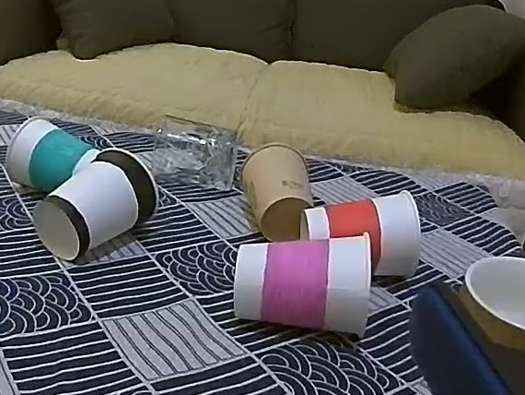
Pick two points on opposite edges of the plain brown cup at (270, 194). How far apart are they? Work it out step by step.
Physical size ≈ 6.4 cm
Edges: (244, 198), (311, 188)
Size in pixels = sqrt((311 - 244)^2 + (198 - 188)^2) = 68 px
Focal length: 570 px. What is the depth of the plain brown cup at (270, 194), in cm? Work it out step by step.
Distance from the camera = focal length * physical size / size in pixels = 570 * 6.4 / 68 = 53.6 cm
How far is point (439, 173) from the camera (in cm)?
94.5
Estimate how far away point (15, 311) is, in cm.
38.2
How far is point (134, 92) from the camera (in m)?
1.107
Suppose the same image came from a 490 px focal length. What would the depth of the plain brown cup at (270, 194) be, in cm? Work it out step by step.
Distance from the camera = focal length * physical size / size in pixels = 490 * 6.4 / 68 = 46.1 cm
